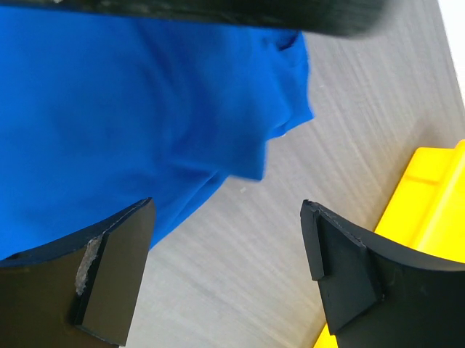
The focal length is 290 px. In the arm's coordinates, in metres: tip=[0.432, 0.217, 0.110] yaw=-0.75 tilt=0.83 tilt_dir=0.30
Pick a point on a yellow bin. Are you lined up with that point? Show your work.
Yellow bin: at (423, 217)
Where the gripper would land if lowered straight down: (182, 182)
Offset right in the image ~ 0.264 m
Offset up in the image ~ -0.056 m
Image right, in the arm's axes = (cos(yaw), sin(yaw)) = (cos(-0.75), sin(-0.75)) = (0.732, -0.682)
Image up, in the arm's axes = (-sin(yaw), cos(yaw)) = (0.682, 0.732)
Move = offset right * image right + offset up * image up = 0.264 * (0.732, -0.682) + (-0.056) * (0.682, 0.732) = (0.155, -0.221) m
Goal = tip + move = (0.432, 0.217) + (0.155, -0.221) = (0.587, -0.004) m
Length of the move = sqrt(0.155**2 + (-0.221)**2) = 0.270 m
Lined up (within 0.02 m)? 0.270 >= 0.02, so no
